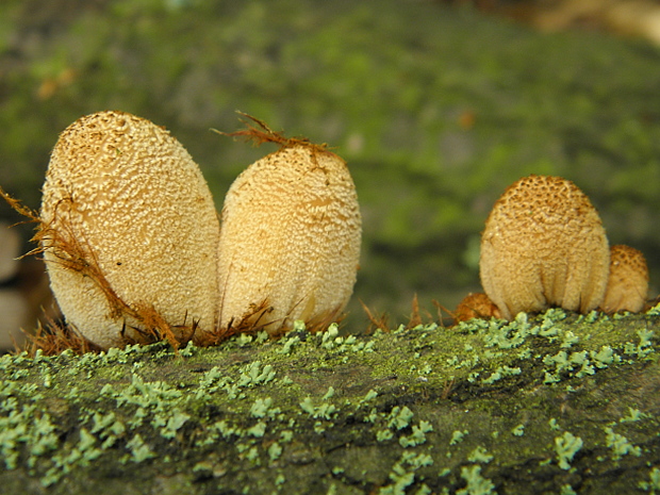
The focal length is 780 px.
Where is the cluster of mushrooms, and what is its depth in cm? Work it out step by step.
Pixel: (275, 240)
Edge pixels: (40, 227), (645, 265)
Span in pixels = sqrt((645 - 40)^2 + (265 - 227)^2) = 606 px
Real span ≈ 7.2 cm
Distance from the camera = focal length * real span / span in pixels = 780 * 7.2 / 606 = 9.3 cm
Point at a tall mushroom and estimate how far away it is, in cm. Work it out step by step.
Pixel: (128, 231)
Edge pixels: (100, 112), (155, 335)
Span in pixels = sqrt((155 - 100)^2 + (335 - 112)^2) = 230 px
Real span ≈ 2.7 cm
Distance from the camera = focal length * real span / span in pixels = 780 * 2.7 / 230 = 9.2 cm
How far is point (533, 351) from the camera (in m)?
0.09
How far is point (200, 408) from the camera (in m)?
0.08
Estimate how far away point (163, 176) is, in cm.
9.0
